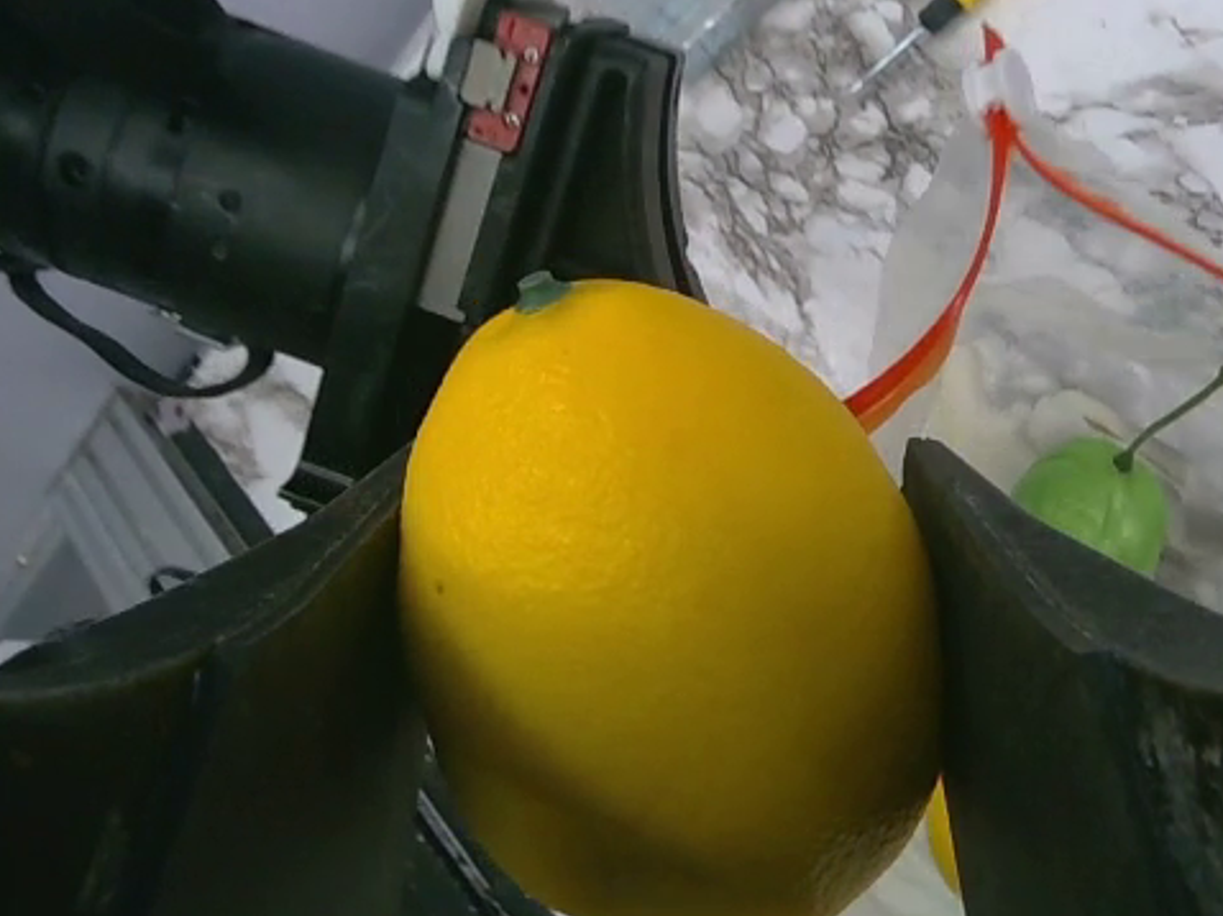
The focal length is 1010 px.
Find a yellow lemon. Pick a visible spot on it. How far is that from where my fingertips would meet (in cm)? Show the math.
Where the fingertips would meet: pixel (689, 463), depth: about 14.9 cm
Yellow lemon: pixel (669, 594), depth: about 9.6 cm
Ahead = object depth - fingertip depth = 9.6 - 14.9 = -5.3 cm
Right of the fingertips: about 0.0 cm
Down from the fingertips: about 0.6 cm
Straight-line distance = sqrt(ahead^2 + right^2 + down^2) = sqrt((-5.3)^2 + 0.0^2 + 0.6^2) = 5.3 cm
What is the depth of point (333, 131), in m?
0.166
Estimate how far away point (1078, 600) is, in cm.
8.5
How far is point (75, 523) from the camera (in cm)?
68.8
